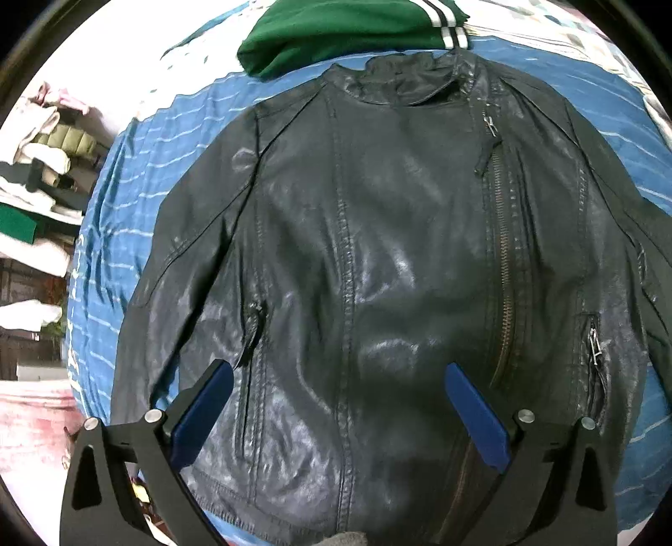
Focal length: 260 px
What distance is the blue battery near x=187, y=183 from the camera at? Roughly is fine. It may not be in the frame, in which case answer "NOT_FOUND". NOT_FOUND
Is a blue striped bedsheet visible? Yep.
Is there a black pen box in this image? Nope.
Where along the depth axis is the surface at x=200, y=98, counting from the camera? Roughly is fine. About 37cm.
